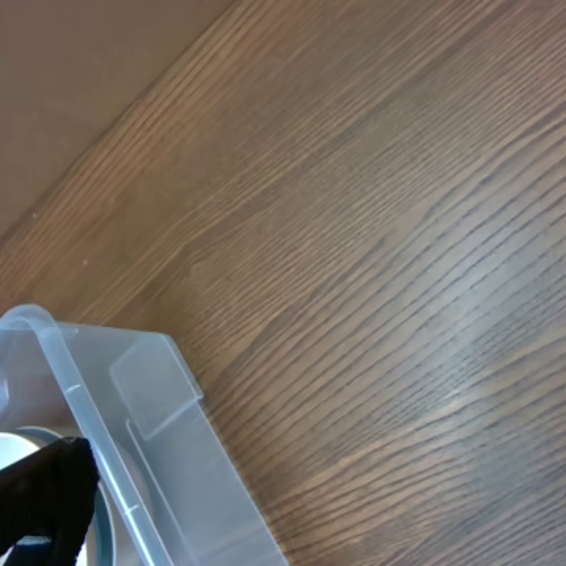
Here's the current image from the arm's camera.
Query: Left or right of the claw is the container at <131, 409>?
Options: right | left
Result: left
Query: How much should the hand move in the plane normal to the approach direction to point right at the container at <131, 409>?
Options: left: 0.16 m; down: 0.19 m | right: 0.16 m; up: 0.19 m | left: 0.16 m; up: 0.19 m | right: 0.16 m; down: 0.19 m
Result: left: 0.16 m; down: 0.19 m
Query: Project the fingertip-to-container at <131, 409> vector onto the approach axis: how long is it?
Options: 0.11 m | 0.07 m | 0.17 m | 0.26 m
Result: 0.26 m
